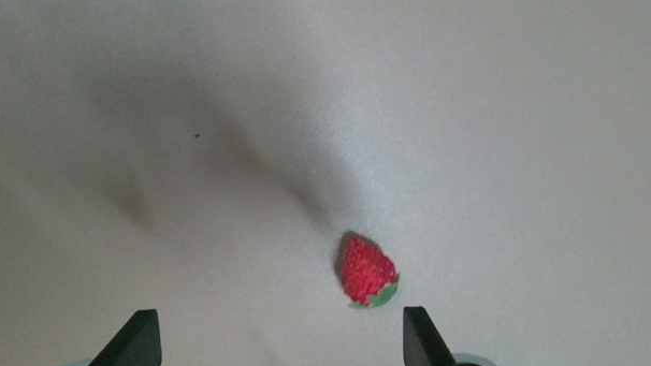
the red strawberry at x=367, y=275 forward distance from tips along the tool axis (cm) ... 5.1
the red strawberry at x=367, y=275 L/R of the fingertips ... right
